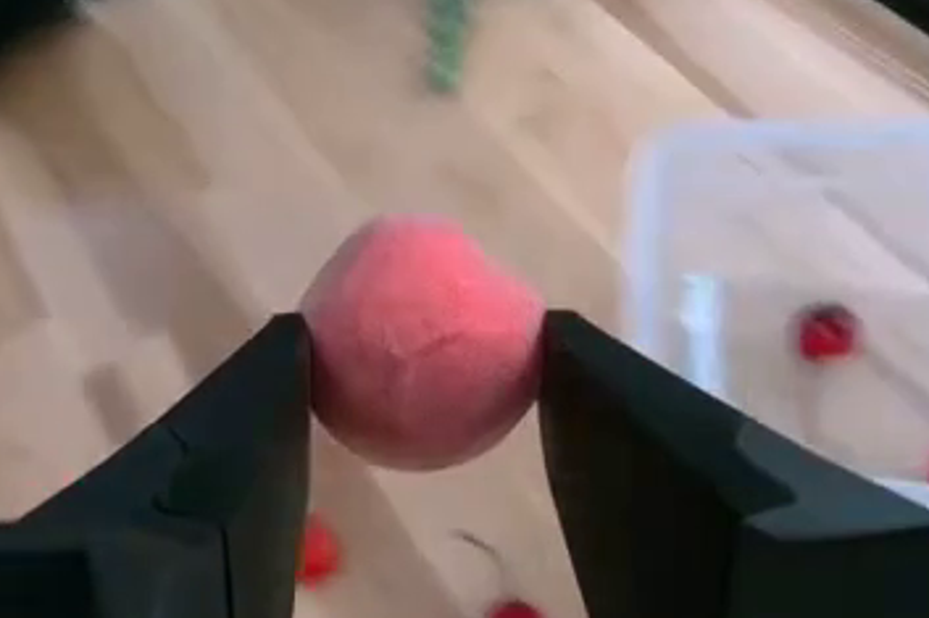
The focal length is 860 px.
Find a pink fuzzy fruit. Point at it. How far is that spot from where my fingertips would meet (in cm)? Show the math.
Where the fingertips would meet: at (436, 352), depth ≈ 10.9 cm
Pink fuzzy fruit: at (422, 316), depth ≈ 9.7 cm
Ahead = object depth - fingertip depth = 9.7 - 10.9 = -1.2 cm
Right of the fingertips ≈ -0.3 cm
Down from the fingertips ≈ -0.6 cm
Distance = sqrt(ahead^2 + right^2 + down^2) = sqrt((-1.2)^2 + (-0.3)^2 + (-0.6)^2) = 1.4 cm
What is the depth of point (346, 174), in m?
0.409
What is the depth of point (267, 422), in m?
0.076
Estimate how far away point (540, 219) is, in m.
0.378
